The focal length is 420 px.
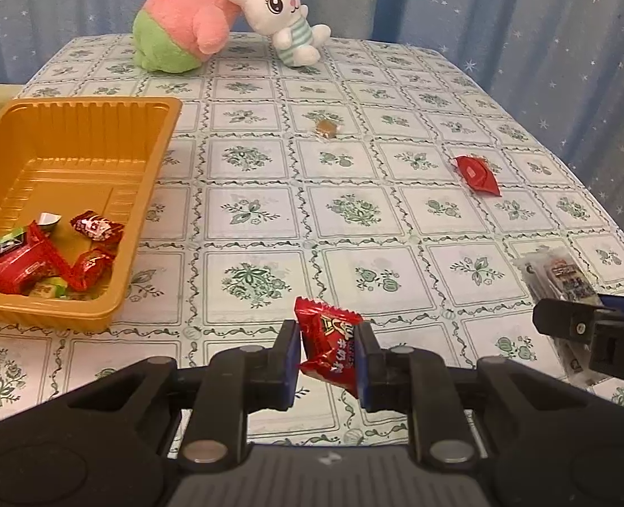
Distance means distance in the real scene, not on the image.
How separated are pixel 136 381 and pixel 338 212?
337 mm

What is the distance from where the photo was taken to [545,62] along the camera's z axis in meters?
0.858

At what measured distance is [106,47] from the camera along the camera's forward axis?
659mm

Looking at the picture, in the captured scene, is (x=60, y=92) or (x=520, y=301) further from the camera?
(x=60, y=92)

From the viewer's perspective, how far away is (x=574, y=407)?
0.227ft

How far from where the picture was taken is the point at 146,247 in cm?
34.7

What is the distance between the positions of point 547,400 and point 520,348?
0.279 metres

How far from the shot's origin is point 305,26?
0.622 meters

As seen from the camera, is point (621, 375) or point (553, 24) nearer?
point (621, 375)

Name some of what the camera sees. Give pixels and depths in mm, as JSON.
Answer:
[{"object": "red candy", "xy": [328, 344], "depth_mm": 152}, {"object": "tablecloth", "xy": [369, 222], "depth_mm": 407}]

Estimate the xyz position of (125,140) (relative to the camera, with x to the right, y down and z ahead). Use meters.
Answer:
(-0.202, -0.118, 0.411)

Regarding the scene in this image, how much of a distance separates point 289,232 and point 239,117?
8.26 inches

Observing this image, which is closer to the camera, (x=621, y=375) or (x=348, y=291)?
(x=621, y=375)

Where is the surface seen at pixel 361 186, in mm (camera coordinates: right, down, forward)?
(52, -71, 445)

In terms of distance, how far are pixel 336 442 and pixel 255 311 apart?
119 millimetres

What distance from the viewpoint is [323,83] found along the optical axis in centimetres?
61.6

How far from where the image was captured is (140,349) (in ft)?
0.921

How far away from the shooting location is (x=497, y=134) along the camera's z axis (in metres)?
0.584
